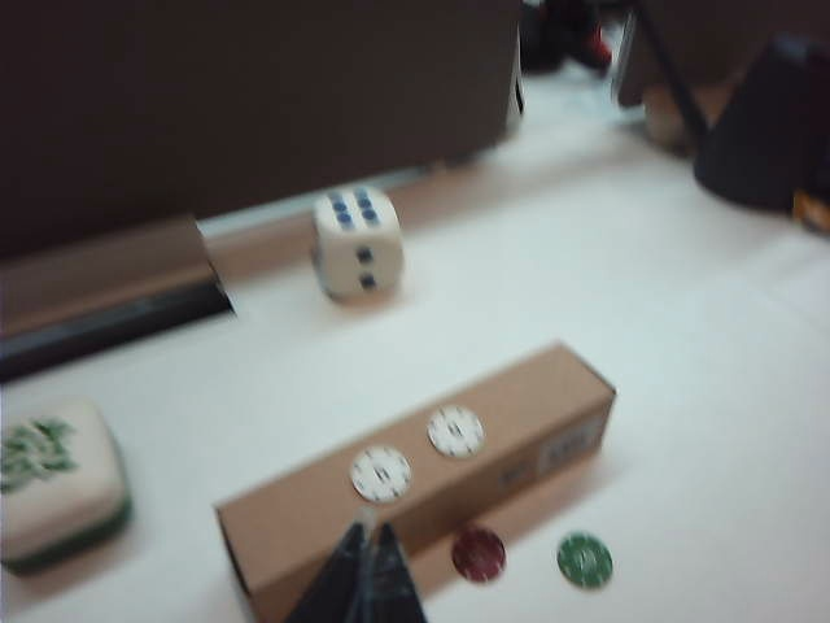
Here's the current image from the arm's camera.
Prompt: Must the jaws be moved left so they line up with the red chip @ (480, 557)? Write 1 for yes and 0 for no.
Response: 0

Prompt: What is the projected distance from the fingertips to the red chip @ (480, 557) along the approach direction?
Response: Roughly 0.219 m ahead of the tips.

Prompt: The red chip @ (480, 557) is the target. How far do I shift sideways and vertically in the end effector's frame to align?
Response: You'd move 0.046 m to the right and 0.276 m down.

